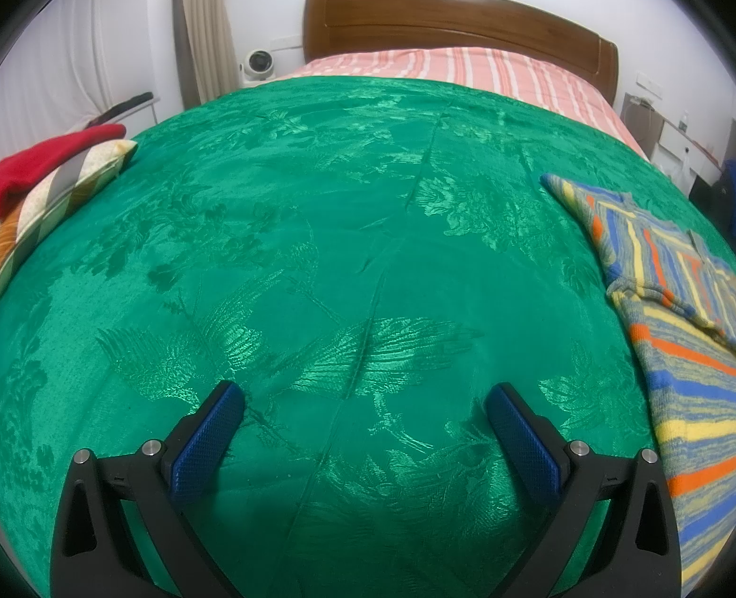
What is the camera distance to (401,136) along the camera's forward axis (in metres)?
0.272

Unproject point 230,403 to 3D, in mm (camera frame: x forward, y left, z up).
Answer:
(88, 47, -35)

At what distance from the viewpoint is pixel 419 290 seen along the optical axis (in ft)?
0.444

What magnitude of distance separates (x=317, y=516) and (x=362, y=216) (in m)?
0.155

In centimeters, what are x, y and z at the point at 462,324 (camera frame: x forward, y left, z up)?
(12.4, -4.2, -1.1)

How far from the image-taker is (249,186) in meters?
0.204

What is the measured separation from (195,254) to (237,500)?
0.138 m

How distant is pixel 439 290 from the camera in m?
0.136

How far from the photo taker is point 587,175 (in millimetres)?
281

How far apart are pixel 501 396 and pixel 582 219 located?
0.183 m

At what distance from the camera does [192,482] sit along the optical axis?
0.194ft

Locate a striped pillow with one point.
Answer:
(60, 197)

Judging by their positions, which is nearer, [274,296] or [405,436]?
[405,436]

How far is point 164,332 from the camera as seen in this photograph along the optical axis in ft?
0.389

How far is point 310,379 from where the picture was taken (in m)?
0.107

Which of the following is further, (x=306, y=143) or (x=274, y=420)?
(x=306, y=143)

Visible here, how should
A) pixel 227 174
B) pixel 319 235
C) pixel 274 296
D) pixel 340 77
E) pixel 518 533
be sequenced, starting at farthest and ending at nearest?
pixel 340 77 > pixel 227 174 > pixel 319 235 > pixel 274 296 > pixel 518 533

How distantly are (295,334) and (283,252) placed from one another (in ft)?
0.175

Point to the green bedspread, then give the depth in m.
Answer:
(319, 236), 0.160 m
